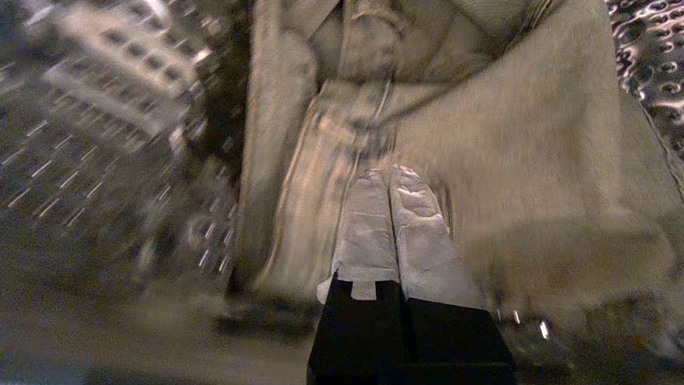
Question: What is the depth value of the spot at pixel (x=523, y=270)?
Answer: Looks like 7.9 in.

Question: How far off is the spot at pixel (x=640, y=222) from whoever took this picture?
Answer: Roughly 7.4 in.

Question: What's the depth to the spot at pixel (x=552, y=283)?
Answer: Depth: 7.6 in.

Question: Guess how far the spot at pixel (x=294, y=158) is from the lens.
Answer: Approximately 8.3 in.

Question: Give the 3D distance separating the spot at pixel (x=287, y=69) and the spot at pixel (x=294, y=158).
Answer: Best guess: 2.2 in.

